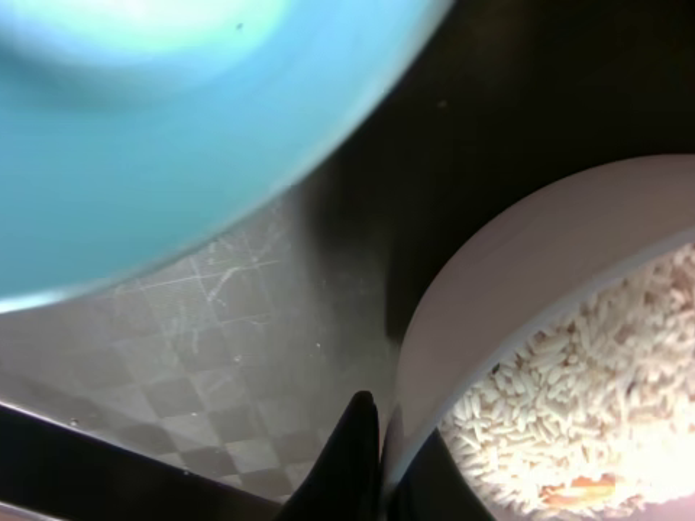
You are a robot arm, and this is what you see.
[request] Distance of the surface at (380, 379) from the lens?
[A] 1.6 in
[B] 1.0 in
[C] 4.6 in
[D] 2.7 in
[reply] C
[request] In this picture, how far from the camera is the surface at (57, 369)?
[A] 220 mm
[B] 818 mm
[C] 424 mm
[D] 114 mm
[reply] D
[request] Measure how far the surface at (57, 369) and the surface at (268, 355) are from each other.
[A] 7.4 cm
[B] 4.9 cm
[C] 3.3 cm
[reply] B
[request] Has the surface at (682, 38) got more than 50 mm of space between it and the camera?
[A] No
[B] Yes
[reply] B
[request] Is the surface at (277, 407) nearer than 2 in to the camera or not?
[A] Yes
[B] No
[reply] B
